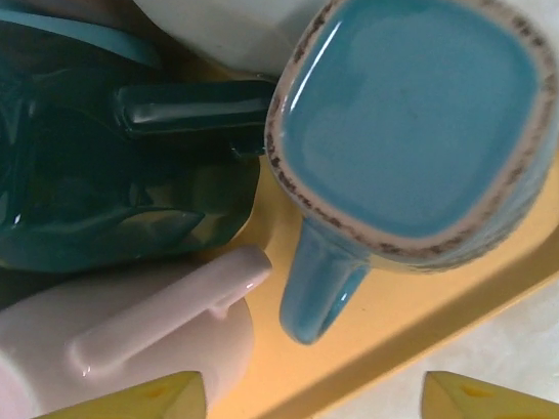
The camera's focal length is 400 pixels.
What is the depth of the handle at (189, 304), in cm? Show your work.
Real span ≈ 7.6 cm
Edge pixels: (76, 368), (268, 260)
Span in the image = √((268 - 76)² + (368 - 260)²) = 220 px
Depth = focal length × real span / span in the image = 400 × 7.6 / 220 = 13.8 cm
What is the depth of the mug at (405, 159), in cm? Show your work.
Real span ≈ 5.3 cm
Edge pixels: (273, 171), (554, 146)
Span in the image = √((554 - 273)² + (171 - 146)²) = 282 px
Depth = focal length × real span / span in the image = 400 × 5.3 / 282 = 7.5 cm
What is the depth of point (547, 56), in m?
0.068
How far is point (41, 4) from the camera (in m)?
0.142
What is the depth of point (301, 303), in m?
0.117
